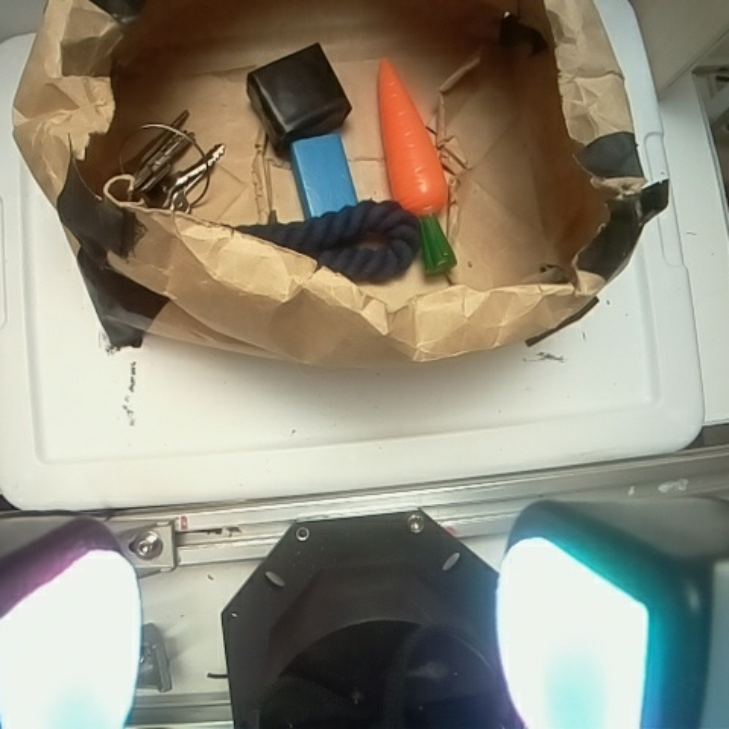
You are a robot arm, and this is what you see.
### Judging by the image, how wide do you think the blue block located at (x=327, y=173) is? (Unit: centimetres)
About 3.1 centimetres.

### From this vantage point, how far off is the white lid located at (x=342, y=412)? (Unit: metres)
Around 0.280 metres.

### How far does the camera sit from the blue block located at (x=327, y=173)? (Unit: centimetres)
About 27.5 centimetres.

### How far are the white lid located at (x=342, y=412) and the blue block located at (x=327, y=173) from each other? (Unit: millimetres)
Around 132 millimetres.

